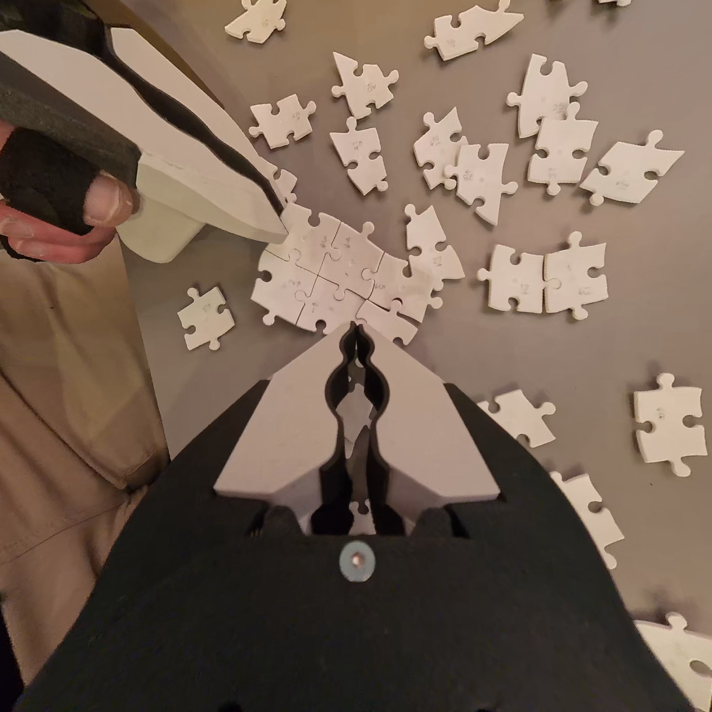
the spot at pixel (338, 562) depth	5 centimetres
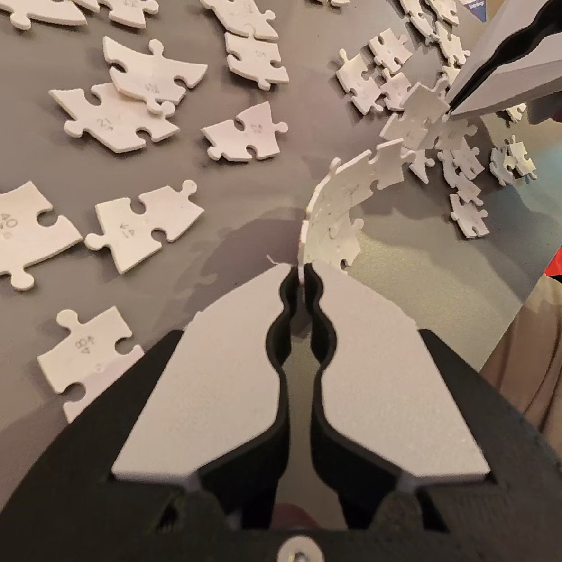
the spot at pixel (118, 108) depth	15 centimetres
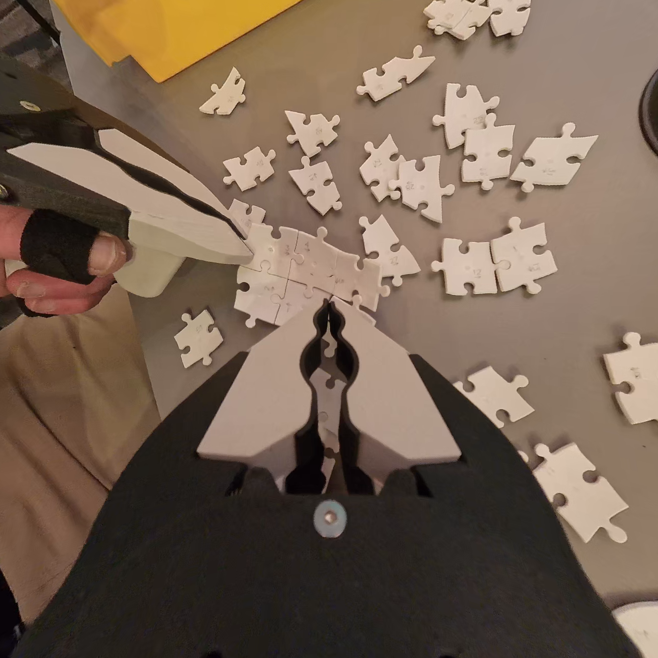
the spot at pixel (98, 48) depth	20 centimetres
